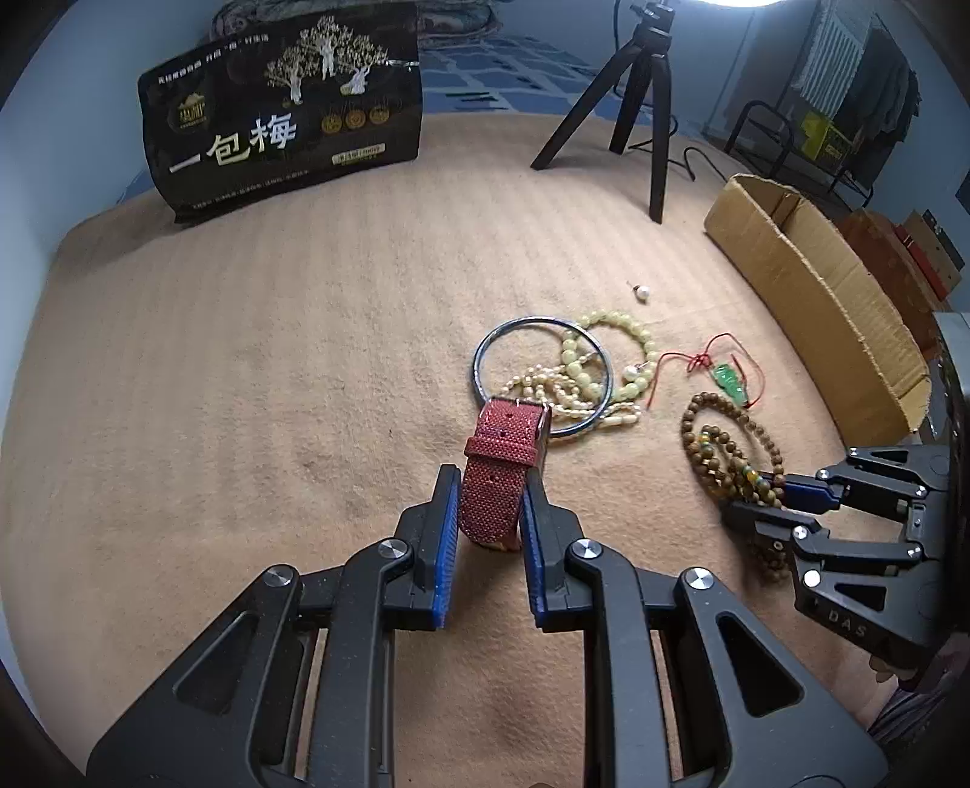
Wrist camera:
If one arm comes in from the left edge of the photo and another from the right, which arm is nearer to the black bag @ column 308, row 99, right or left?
left
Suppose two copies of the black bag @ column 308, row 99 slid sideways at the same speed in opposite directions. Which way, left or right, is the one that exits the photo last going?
right
